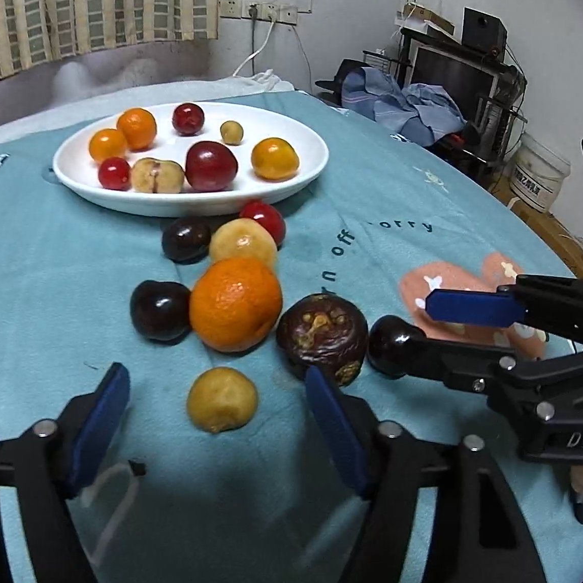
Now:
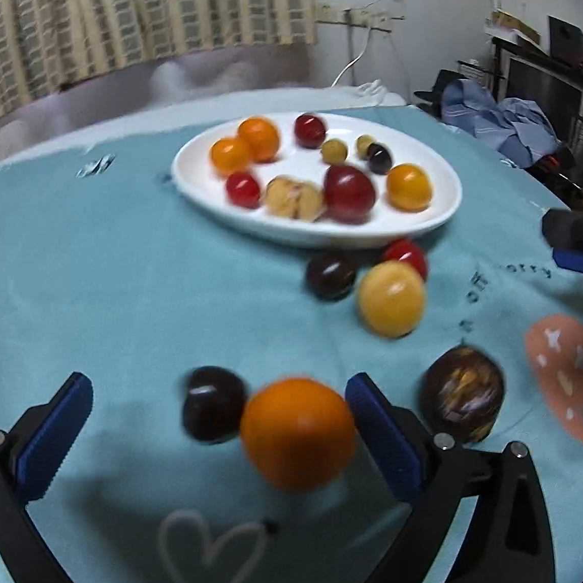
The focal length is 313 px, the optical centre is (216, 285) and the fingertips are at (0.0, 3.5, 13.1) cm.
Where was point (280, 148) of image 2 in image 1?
[156, 135]
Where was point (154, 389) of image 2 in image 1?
[33, 351]
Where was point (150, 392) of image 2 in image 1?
[29, 354]
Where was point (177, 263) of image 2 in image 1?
[55, 242]
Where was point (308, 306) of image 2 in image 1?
[165, 267]
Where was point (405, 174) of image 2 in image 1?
[269, 147]
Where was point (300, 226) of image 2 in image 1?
[157, 198]
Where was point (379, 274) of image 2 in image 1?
[226, 231]
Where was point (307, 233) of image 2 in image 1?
[164, 203]
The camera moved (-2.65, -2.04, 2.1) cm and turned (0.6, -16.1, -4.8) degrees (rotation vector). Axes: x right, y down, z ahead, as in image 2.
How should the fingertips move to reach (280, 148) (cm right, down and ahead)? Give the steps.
In image 1: (156, 135)
Lens distortion: too large to triangulate
Estimated depth ~ 28.3 cm
Right of the camera ~ 6.2 cm
Down from the camera ~ -13.5 cm
Offset = (right, down, depth) - fingertips = (6.2, -13.5, 28.3) - (0.0, 3.5, 13.1) = (6.2, -17.0, 15.2) cm
Between the fingers? no
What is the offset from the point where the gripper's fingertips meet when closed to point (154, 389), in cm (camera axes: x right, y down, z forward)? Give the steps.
In image 1: (33, 351)
Lens distortion: large, but it mostly cancels out here
With the camera's turn undone = (33, 351) rotated by (-0.6, 16.1, 4.8) degrees = (132, 336)
Parallax in y = 336 - 389 = -53 px
Pixels from centre = 336 - 285 = 51 px
Depth = (focal length * move down - pixels from centre * move ahead) / parallax = (313 * (-2.04) - 51 * 2.1) / (-53) = (-638.52 - 107.1) / (-53) = -745.62 / (-53) = 14.1 cm
Right of the camera ~ -2.9 cm
Down from the camera ~ 4.9 cm
Offset = (right, down, depth) - fingertips = (-2.9, 4.9, 14.1) - (0.0, 3.5, 13.1) = (-2.9, 1.4, 1.0) cm
Between the fingers? maybe
